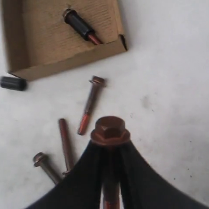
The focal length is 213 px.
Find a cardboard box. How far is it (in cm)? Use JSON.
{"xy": [13, 44], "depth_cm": 27.2}
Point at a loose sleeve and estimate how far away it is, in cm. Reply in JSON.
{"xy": [13, 82], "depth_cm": 27.6}
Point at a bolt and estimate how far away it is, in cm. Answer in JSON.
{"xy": [110, 133], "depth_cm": 10.5}
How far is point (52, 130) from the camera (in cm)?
25.9
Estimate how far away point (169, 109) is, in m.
0.226
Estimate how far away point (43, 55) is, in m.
0.277
